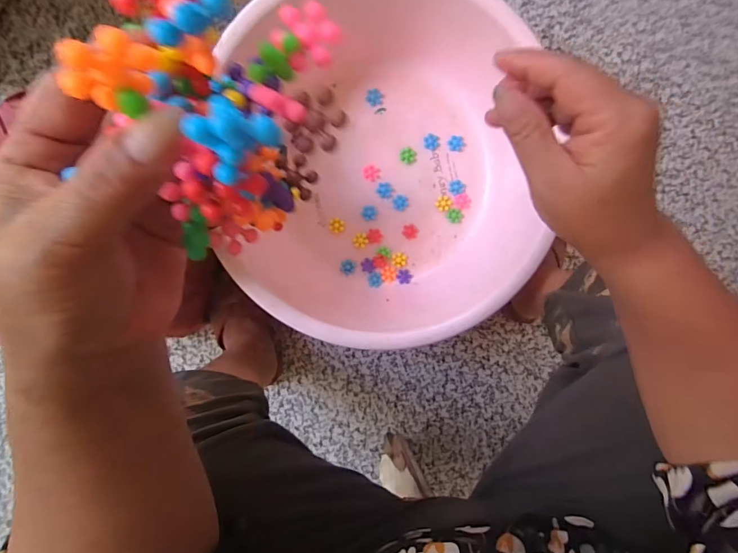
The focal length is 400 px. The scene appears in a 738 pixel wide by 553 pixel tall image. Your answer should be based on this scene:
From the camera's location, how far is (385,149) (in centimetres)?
68.0

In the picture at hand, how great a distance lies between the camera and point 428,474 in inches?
30.09

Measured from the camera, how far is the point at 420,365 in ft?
2.401

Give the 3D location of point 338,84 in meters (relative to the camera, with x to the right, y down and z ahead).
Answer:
(-0.050, -0.321, 0.669)

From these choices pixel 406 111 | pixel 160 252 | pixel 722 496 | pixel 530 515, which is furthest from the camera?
pixel 406 111

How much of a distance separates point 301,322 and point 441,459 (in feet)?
1.374

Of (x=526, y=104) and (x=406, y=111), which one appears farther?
(x=406, y=111)

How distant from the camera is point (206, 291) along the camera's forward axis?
2.104ft

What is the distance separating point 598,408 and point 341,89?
59.7 centimetres

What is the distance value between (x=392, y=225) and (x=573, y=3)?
19.06 inches

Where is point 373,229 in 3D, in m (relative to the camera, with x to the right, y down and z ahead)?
(0.009, -0.083, 0.699)

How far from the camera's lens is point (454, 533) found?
13.86 inches

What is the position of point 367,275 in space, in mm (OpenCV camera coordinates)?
(-1, -2, 704)

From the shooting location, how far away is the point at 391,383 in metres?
0.739

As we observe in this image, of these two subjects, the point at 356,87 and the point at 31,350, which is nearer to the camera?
the point at 31,350

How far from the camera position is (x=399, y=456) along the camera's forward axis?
64.6 centimetres

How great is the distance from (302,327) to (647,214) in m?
0.435

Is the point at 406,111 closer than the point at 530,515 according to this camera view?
No

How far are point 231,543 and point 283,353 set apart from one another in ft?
1.482

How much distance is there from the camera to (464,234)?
69.1cm

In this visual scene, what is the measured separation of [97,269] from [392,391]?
0.646 meters

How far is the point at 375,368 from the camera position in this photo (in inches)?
28.93

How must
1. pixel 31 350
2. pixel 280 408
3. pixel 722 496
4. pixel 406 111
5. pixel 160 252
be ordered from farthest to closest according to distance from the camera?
pixel 280 408 → pixel 406 111 → pixel 722 496 → pixel 160 252 → pixel 31 350
